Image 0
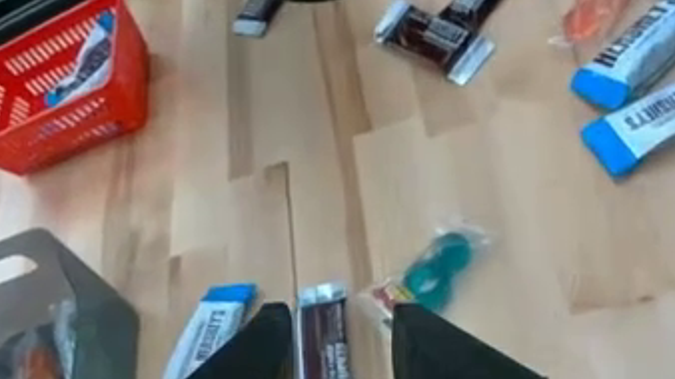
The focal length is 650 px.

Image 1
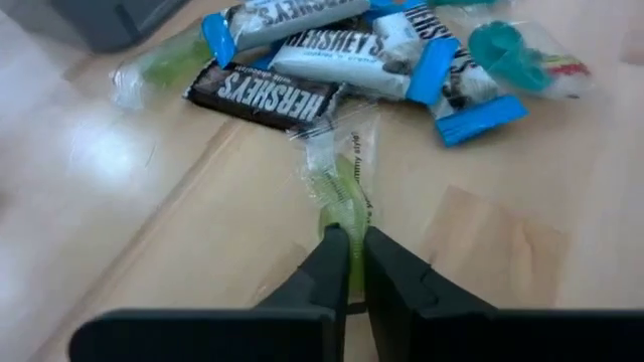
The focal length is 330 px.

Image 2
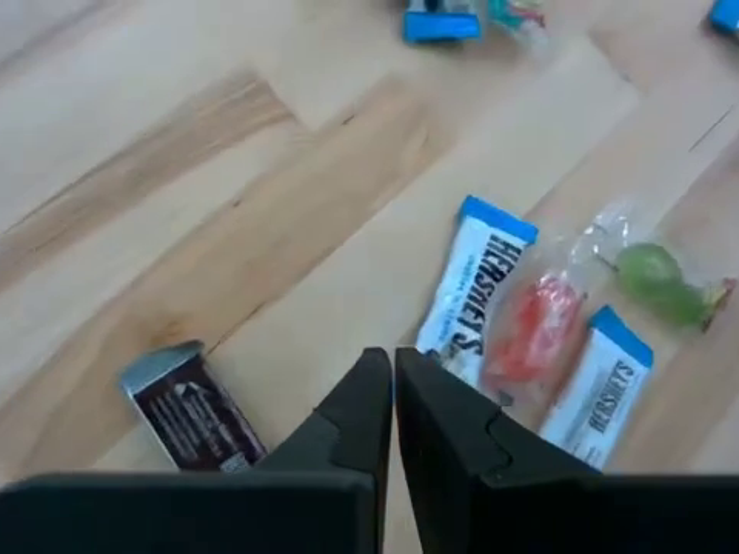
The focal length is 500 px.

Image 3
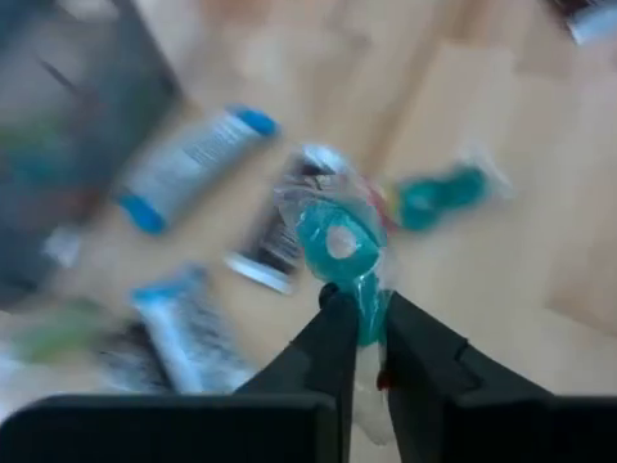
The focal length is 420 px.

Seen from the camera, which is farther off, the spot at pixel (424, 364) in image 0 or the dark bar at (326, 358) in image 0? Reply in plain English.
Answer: It's the dark bar at (326, 358) in image 0.
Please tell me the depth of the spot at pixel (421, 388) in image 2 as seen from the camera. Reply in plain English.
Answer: It's about 8.4cm away.
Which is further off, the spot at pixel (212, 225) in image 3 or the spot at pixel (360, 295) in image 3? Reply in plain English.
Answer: The spot at pixel (212, 225) in image 3 is further away.
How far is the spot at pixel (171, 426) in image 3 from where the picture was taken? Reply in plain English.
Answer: 3.6cm or so.
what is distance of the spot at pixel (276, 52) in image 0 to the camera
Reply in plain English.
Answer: It's about 47.0cm away.
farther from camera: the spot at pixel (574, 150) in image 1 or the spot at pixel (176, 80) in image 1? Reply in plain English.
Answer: It's the spot at pixel (176, 80) in image 1.
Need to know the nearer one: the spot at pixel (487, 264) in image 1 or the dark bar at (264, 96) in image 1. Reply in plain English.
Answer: The spot at pixel (487, 264) in image 1, I think.
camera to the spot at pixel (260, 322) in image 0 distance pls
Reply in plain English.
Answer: That's 9.4cm.
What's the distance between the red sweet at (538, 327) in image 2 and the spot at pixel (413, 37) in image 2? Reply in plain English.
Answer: They're about 13.7cm apart.
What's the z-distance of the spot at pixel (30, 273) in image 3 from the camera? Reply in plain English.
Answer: I'd say 22.6cm.
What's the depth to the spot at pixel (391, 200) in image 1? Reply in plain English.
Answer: It's roughly 12.4cm from the lens.
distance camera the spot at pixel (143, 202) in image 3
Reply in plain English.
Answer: That's 22.3cm.
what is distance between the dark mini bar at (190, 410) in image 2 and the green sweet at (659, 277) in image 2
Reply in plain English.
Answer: approx 20.7cm
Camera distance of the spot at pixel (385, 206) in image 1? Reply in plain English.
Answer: The camera is 12.3cm from the spot at pixel (385, 206) in image 1.
